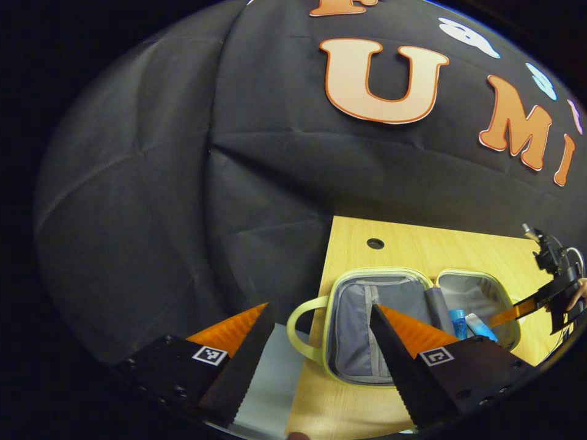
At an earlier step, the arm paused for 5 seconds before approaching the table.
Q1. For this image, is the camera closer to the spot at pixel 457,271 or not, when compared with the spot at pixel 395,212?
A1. Yes.

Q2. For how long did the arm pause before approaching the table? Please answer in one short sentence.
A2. The arm paused for 5 seconds.

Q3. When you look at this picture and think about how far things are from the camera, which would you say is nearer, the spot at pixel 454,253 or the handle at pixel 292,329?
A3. The handle at pixel 292,329.

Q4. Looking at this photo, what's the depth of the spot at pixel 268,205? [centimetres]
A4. 65.2 cm.

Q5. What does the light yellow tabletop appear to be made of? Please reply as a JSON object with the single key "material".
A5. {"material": "wood"}

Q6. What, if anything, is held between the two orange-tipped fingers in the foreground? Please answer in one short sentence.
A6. Nothing appears to be held between the two foreground fingers.

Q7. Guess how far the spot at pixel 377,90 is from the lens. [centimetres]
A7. 36.1 cm.

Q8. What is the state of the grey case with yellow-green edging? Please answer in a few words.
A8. Open, with its interior visible.

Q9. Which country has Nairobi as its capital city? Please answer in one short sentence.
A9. Nairobi is the capital city of Kenya.

